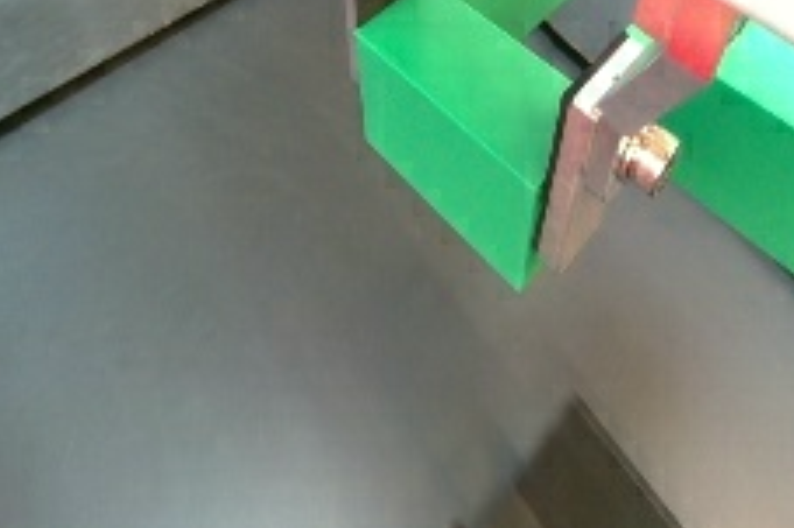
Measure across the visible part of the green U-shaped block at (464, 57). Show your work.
Physical span ≈ 5.7 cm
Edges: (357, 39), (560, 74)
Apparent span = √((560 − 357)² + (74 − 39)²) = 206 px
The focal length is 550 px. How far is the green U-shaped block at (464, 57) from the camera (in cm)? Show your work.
Depth = focal length × physical span ÷ apparent span = 550 × 5.7 ÷ 206 = 15.2 cm
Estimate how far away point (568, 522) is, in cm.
21.6
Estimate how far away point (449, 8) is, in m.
0.162
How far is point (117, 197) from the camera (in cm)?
27.8
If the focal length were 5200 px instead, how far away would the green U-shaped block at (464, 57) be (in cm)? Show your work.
Depth = focal length × physical span ÷ apparent span = 5200 × 5.7 ÷ 206 = 143.9 cm
